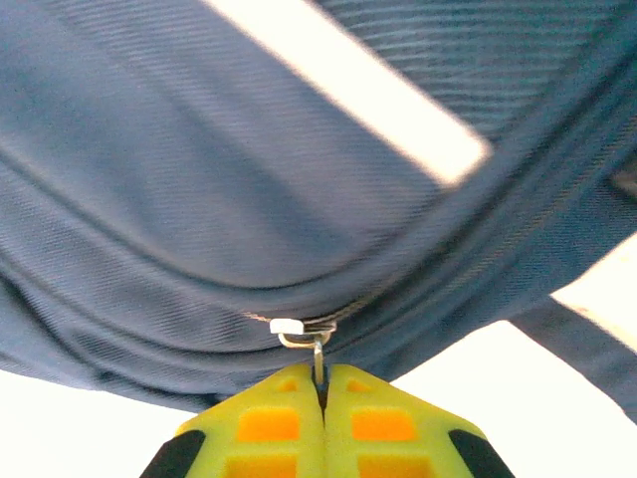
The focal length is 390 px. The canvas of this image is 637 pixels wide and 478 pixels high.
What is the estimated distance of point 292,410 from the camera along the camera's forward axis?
0.230 ft

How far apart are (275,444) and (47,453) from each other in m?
0.206

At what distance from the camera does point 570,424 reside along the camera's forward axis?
0.599ft

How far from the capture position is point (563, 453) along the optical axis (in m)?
0.183

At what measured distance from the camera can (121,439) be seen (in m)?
0.194

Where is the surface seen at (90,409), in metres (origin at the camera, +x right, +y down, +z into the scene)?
(-0.115, 0.084, 0.194)

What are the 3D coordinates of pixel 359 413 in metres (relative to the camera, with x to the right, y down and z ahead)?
(0.007, 0.031, 0.069)

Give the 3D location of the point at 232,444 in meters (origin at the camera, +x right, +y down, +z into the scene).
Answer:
(-0.014, 0.031, 0.060)

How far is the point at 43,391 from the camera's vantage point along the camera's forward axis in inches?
7.64

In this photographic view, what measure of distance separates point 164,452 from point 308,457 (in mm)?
21

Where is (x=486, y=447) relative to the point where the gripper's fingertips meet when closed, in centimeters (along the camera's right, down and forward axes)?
(2.4, -0.4, -3.5)

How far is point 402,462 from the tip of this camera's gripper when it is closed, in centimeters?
3.7

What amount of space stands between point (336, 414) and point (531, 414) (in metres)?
0.161

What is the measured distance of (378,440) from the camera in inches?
2.40

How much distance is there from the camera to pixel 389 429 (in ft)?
0.233

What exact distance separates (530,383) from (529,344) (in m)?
0.020

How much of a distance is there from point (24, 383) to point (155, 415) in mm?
70

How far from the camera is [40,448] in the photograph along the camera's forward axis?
0.648ft

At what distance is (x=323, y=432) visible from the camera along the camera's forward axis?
2.47 inches
